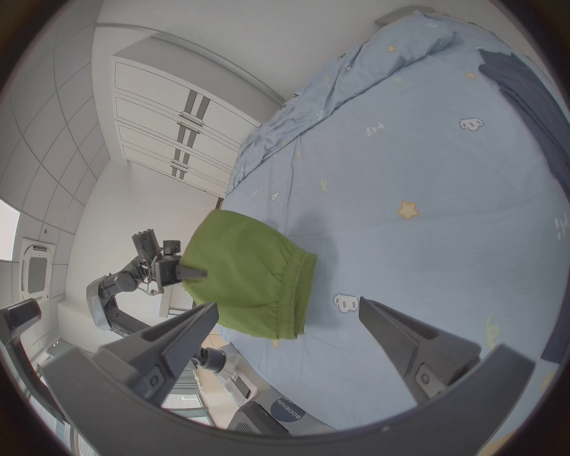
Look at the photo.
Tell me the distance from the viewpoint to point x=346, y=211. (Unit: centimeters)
32.4 cm

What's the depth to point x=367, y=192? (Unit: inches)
11.6 in

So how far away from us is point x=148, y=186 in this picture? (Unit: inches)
81.1 in

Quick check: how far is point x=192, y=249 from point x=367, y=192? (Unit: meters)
0.377 m

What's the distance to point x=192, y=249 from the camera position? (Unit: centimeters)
28.0 cm

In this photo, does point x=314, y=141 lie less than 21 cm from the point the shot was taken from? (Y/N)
N

